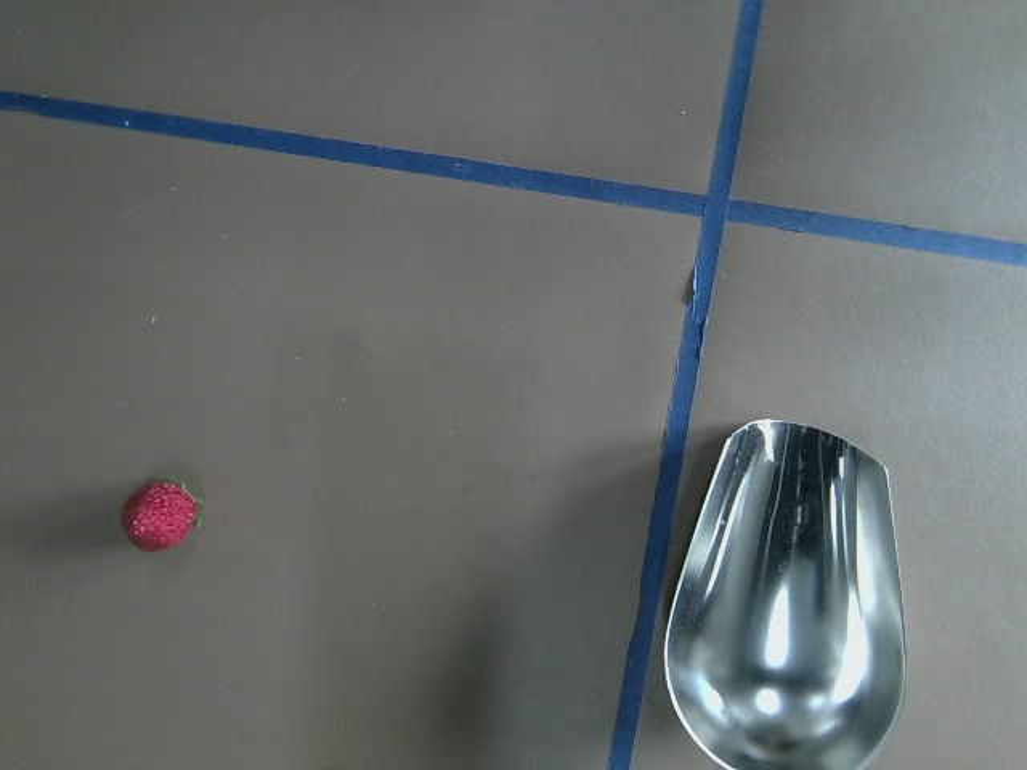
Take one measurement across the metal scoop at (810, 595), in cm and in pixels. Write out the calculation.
Actual size ≈ 9.7 cm
Edge pixels: (676, 595), (899, 595)
Apparent size = 899 - 676 = 223 px
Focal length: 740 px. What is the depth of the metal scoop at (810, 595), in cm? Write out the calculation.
Depth = focal length · actual size / apparent size = 740 · 9.7 / 223 = 32.2 cm
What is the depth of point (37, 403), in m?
0.365
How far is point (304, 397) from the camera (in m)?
0.358
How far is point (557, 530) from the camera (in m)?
0.351
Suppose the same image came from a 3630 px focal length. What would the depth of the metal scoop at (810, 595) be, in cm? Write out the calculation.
Depth = focal length · actual size / apparent size = 3630 · 9.7 / 223 = 157.9 cm
